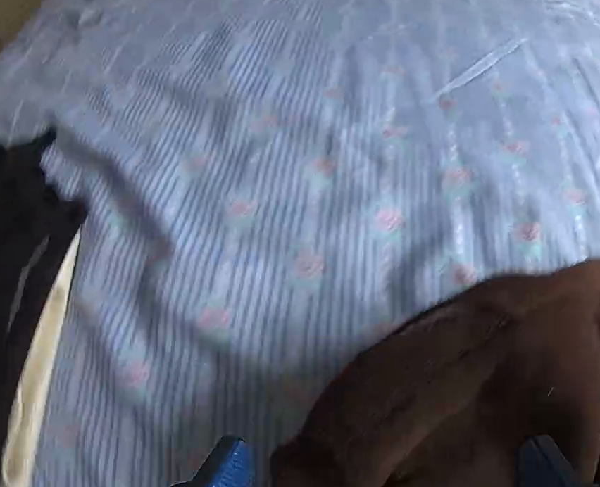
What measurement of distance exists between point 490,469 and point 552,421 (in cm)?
3.6

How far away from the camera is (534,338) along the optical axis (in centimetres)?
17.0

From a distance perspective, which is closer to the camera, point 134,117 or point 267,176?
point 267,176

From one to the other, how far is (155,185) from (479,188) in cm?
25.1

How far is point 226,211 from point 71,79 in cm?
30.9

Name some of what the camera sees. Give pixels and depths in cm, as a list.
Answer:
- brown pants (567, 414): 15.6 cm

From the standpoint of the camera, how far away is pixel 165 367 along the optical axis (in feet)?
0.832

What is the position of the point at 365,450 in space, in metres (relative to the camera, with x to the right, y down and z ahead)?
(0.026, 0.086, 0.164)

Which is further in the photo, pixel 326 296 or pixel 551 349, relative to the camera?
pixel 326 296

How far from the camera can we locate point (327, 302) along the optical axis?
0.270 m

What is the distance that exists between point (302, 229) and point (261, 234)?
0.028m

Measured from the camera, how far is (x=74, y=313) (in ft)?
0.929

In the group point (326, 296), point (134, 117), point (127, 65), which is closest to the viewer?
point (326, 296)

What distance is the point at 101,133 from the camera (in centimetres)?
37.1

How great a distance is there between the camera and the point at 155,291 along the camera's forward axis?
11.10 inches

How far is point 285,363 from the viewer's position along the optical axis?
25.0cm

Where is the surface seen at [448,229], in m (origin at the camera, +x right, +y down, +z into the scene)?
(0.104, -0.012, 0.294)

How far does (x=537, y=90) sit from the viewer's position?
37.9 cm
